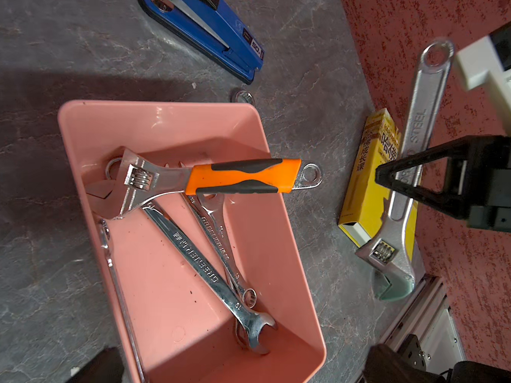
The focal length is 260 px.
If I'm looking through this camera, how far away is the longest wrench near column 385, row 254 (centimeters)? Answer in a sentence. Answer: Seen from the camera, the longest wrench near column 385, row 254 lies at a depth of 28.4 cm.
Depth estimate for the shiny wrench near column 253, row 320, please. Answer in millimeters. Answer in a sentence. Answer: The range from the camera to the shiny wrench near column 253, row 320 is 261 mm.
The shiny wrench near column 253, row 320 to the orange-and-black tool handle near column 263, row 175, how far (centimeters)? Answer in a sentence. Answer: The segment joining the shiny wrench near column 253, row 320 and the orange-and-black tool handle near column 263, row 175 has a length of 13.9 cm.
